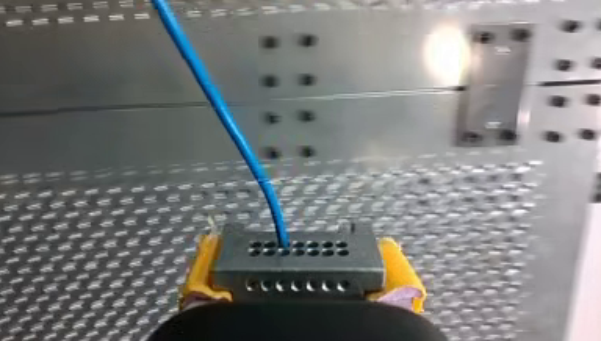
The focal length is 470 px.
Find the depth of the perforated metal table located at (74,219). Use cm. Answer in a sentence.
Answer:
The z-distance from the camera to the perforated metal table located at (74,219) is 41.3cm.
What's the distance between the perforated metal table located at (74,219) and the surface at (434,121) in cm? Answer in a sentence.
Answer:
distance from the perforated metal table located at (74,219) to the surface at (434,121) is roughly 32.5cm
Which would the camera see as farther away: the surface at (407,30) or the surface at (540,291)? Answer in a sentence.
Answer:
In terms of distance to the camera, between the surface at (407,30) and the surface at (540,291) the larger belongs to the surface at (540,291).
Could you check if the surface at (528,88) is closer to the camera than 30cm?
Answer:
No
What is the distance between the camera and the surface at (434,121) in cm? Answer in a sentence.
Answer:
The distance between the lens and the surface at (434,121) is 40.4cm.
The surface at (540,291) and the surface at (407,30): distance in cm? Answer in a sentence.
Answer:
Between the surface at (540,291) and the surface at (407,30), the distance is 27.8cm.
